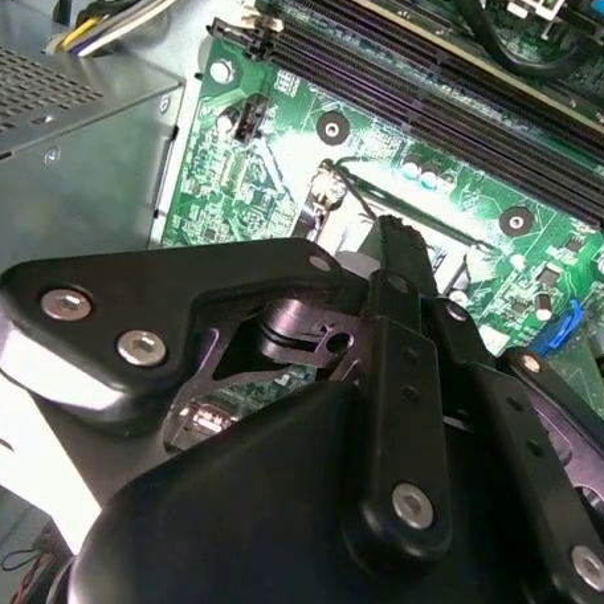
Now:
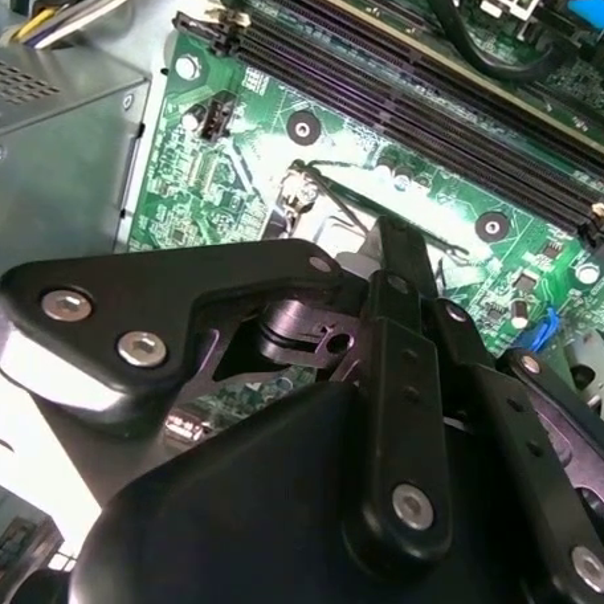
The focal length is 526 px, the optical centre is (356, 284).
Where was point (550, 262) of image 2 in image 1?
[573, 256]
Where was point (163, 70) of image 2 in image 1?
[197, 75]
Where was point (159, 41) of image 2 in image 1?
[193, 47]
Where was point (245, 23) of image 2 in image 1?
[278, 28]
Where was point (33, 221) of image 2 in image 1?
[79, 220]
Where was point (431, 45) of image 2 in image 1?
[459, 45]
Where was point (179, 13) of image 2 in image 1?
[216, 20]
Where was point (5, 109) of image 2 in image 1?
[57, 113]
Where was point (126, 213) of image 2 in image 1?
[159, 213]
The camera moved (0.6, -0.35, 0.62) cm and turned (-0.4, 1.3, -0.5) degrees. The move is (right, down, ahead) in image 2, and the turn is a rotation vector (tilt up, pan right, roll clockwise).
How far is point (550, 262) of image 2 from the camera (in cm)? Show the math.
Same point in image 1: (573, 256)
Lens distortion: small
Without the rotation = (573, 256) rotated by (0.4, -1.3, 0.5) degrees = (559, 254)
Disparity in x = 559 - 550 = 9 px, too small to triangulate
Estimated depth ≈ 19.1 cm
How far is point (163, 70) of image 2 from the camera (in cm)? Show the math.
Same point in image 1: (197, 75)
Lens distortion: small
Without the rotation = (197, 75) rotated by (0.4, -1.3, 0.5) degrees = (185, 68)
Disparity in x = 185 - 163 = 22 px
Pixels from centre = 185 - 356 = -171 px
Depth = (focal length · move right - pixels from centre · move ahead) / disparity = (526 · 0.6 - (-171) · 0.62) / 22 = (315.6 - (-106.02)) / 22 = 421.62 / 22 = 19.2 cm
